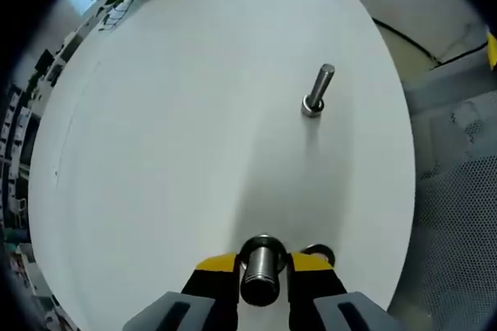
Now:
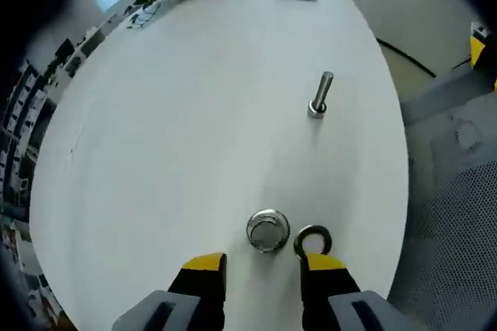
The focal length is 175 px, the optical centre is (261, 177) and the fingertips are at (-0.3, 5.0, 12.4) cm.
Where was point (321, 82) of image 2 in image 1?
[319, 77]
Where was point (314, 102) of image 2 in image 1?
[309, 98]
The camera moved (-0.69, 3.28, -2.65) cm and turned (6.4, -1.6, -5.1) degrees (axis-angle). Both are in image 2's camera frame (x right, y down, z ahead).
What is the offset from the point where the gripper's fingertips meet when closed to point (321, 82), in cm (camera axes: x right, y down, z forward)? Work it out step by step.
Match in image 1: (319, 77)
Lens distortion: too large to triangulate
Depth ≈ 13.2 cm
Right of the camera ≈ 5.3 cm
Down from the camera ≈ -8.4 cm
Offset = (right, down, depth) − fingertips = (5.3, -8.4, 13.2) − (-0.3, 5.0, 12.4) = (5.6, -13.4, 0.8) cm
Between the fingers? no
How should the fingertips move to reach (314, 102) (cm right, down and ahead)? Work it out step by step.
Match in image 1: (309, 98)
Lens distortion: too large to triangulate
Depth ≈ 16.4 cm
Right of the camera ≈ 5.5 cm
Down from the camera ≈ -7.8 cm
Offset = (right, down, depth) − fingertips = (5.5, -7.8, 16.4) − (-0.3, 5.0, 12.4) = (5.8, -12.8, 4.0) cm
Between the fingers? no
